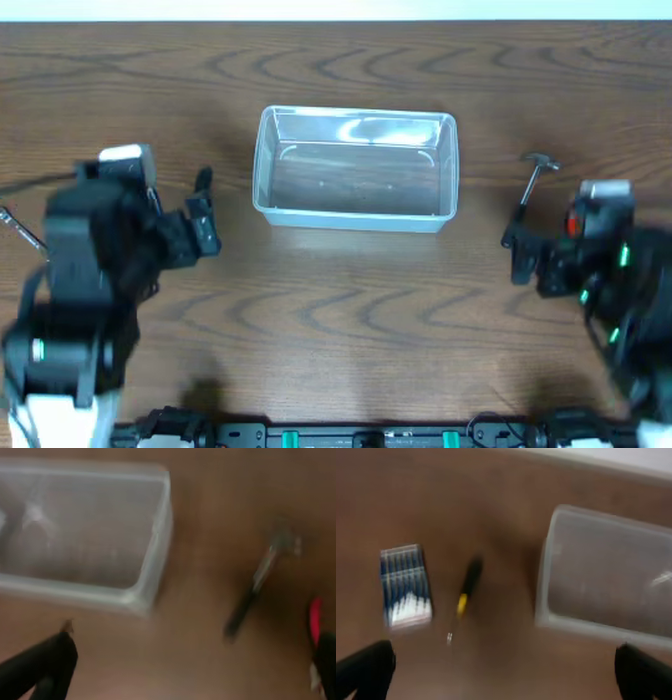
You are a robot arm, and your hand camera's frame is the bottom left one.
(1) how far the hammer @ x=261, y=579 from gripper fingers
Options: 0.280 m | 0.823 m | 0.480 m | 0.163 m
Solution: 0.280 m
